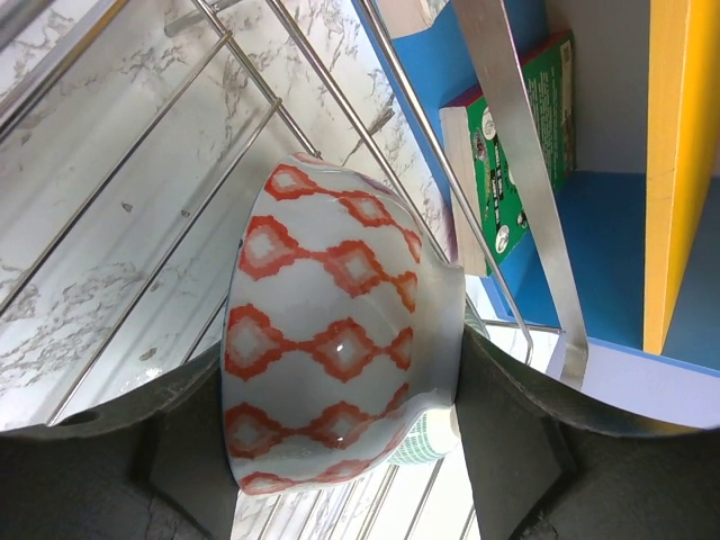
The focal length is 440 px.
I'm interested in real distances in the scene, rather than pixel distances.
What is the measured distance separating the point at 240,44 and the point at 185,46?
1.00 inches

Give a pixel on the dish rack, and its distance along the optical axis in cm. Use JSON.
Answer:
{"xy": [170, 102], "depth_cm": 16.5}

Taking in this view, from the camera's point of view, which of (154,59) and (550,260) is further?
(550,260)

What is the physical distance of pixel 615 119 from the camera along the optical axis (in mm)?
424

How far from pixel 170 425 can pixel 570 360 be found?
0.852 feet

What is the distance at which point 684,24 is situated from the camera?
15.9 centimetres

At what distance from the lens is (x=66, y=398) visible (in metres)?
0.155

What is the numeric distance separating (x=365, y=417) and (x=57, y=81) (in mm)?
139

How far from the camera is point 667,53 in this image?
16.9 centimetres

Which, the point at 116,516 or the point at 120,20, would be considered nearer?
the point at 116,516

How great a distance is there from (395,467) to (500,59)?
305 millimetres

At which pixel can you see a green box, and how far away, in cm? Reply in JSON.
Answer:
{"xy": [550, 107], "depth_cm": 36.5}

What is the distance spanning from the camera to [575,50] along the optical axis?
1.273ft

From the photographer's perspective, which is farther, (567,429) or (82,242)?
(82,242)

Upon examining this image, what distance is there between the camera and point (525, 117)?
5.53 inches

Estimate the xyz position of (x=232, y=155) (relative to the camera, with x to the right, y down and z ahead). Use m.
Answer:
(-0.054, -0.050, 0.189)

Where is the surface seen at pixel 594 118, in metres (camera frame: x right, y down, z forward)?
(0.234, -0.151, 0.432)

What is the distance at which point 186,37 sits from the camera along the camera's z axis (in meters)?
0.165

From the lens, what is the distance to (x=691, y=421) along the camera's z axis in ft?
1.887
